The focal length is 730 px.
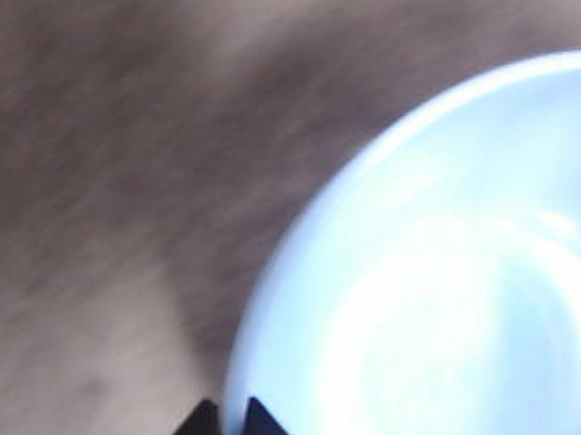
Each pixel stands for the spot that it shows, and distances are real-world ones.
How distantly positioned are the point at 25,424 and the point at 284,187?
8.5cm

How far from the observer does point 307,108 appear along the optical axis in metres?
0.189

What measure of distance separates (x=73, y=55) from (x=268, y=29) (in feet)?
0.160

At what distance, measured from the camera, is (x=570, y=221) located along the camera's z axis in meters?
0.171

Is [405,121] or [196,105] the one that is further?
[196,105]

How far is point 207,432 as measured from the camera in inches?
4.17

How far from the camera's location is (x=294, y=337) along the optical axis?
0.499ft

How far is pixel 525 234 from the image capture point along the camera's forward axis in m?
0.173

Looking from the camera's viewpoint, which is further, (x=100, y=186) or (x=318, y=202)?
(x=100, y=186)

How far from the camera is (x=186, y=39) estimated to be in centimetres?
17.9

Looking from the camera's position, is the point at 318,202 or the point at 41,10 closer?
the point at 318,202

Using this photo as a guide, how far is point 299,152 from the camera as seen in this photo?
188 mm

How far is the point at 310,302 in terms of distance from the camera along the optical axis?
0.156 m

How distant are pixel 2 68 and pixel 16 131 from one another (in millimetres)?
15

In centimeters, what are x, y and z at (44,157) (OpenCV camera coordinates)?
(-5.8, -1.4, 16.8)

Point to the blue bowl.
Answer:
[494, 374]

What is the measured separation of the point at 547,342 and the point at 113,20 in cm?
12.8

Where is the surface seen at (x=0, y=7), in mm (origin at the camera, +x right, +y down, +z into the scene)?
(-67, -48, 166)
